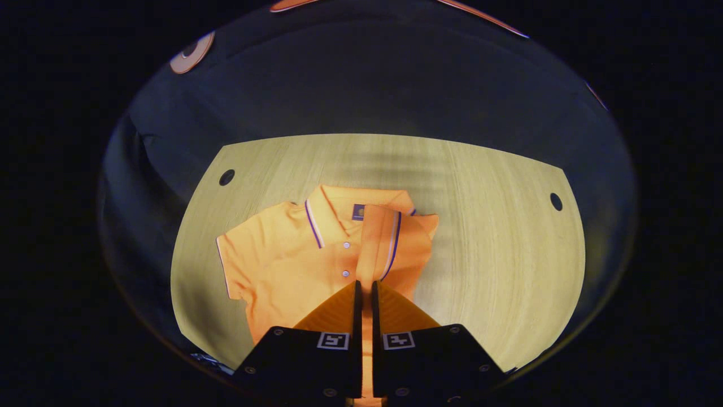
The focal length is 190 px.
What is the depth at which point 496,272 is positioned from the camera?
226 millimetres

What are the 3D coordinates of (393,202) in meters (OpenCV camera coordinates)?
(0.051, -0.012, 0.295)

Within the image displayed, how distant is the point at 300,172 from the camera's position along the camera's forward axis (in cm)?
35.6

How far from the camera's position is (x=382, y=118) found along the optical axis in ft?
1.108

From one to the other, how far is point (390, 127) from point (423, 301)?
38.4cm

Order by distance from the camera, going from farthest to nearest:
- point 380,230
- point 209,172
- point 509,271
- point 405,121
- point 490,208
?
point 209,172 → point 405,121 → point 490,208 → point 509,271 → point 380,230

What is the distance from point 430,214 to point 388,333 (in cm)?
24.4

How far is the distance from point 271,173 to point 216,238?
21.0 centimetres

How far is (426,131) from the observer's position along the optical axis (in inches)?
13.87

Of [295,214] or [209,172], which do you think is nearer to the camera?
[295,214]

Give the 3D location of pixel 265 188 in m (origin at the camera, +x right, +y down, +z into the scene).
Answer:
(-0.208, -0.048, 0.345)

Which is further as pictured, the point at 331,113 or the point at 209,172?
the point at 209,172

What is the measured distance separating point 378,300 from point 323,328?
0.157ft

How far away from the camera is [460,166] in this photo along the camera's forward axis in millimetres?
332

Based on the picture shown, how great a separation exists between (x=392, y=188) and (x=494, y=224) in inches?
8.22

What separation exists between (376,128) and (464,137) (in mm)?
204

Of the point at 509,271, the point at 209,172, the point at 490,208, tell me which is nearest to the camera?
the point at 509,271

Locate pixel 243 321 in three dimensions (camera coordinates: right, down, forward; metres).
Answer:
(-0.217, 0.234, 0.211)

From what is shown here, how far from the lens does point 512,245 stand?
0.796 ft

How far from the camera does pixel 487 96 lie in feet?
0.658

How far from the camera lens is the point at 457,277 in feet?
0.770

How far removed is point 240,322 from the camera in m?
0.210

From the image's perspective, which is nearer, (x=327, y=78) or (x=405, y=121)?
(x=327, y=78)
